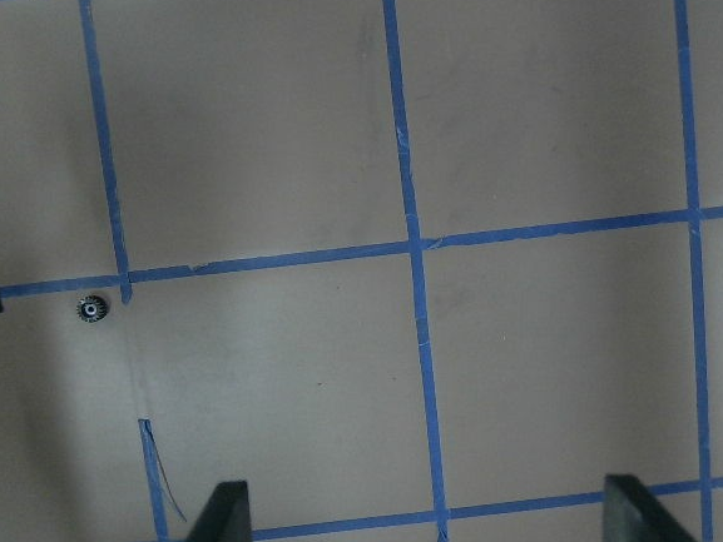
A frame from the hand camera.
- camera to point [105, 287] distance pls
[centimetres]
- 49.6cm
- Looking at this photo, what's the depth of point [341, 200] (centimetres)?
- 48.8cm
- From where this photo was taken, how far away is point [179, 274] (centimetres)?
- 49.5cm
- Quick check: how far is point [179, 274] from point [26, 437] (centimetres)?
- 19.6cm
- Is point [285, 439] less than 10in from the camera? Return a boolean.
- False
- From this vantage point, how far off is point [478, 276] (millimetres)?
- 492mm
